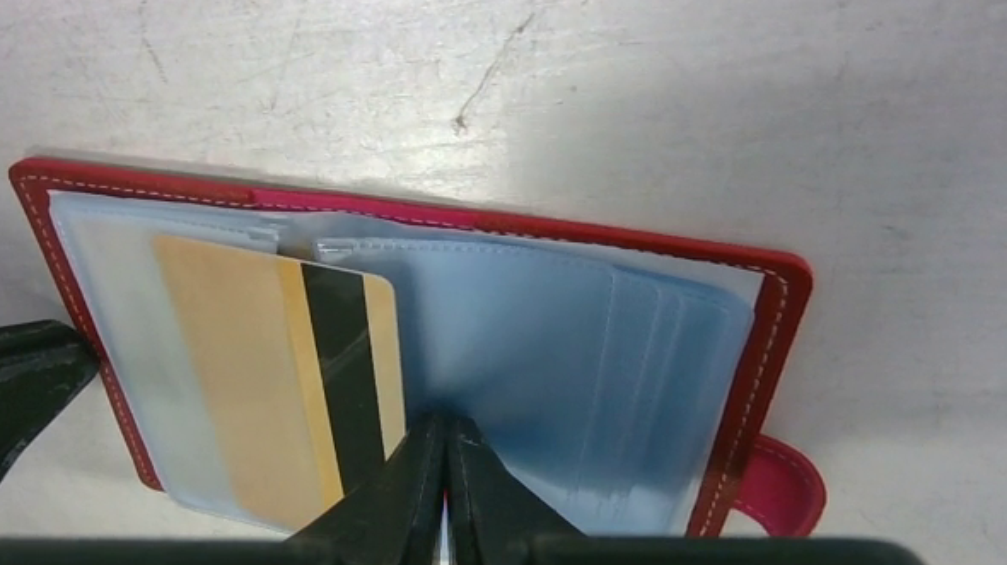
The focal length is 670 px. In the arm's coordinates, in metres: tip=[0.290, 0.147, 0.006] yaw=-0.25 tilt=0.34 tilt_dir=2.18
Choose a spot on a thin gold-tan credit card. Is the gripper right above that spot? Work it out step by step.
Thin gold-tan credit card: pixel (292, 340)
Where the gripper would land: (451, 408)
Offset right in the picture ≈ -0.033 m
Offset up in the picture ≈ 0.019 m
Picture right, in the arm's axes = (cos(yaw), sin(yaw)) = (cos(-0.25), sin(-0.25)) = (0.969, -0.247)
Picture up, in the arm's axes = (-sin(yaw), cos(yaw)) = (0.247, 0.969)
Move = offset right × picture right + offset up × picture up = -0.033 × (0.969, -0.247) + 0.019 × (0.247, 0.969) = (-0.027, 0.027) m
New position = tip + move = (0.290, 0.147) + (-0.027, 0.027) = (0.263, 0.174) m
Distance to move = √((-0.027)² + 0.027²) = 0.038 m
Lined up (within 0.02 m)? 0.038 ≥ 0.02, so no
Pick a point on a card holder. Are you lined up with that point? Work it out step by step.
Card holder: pixel (591, 369)
Where the gripper would land: (451, 408)
Offset right in the picture ≈ 0.029 m
Offset up in the picture ≈ 0.023 m
Picture right, in the arm's axes = (cos(yaw), sin(yaw)) = (cos(-0.25), sin(-0.25)) = (0.969, -0.247)
Picture up, in the arm's axes = (-sin(yaw), cos(yaw)) = (0.247, 0.969)
Move = offset right × picture right + offset up × picture up = 0.029 × (0.969, -0.247) + 0.023 × (0.247, 0.969) = (0.034, 0.015) m
New position = tip + move = (0.290, 0.147) + (0.034, 0.015) = (0.324, 0.162) m
Distance to move = √(0.034² + 0.015²) = 0.037 m
Lined up (within 0.02 m)? 0.037 ≥ 0.02, so no
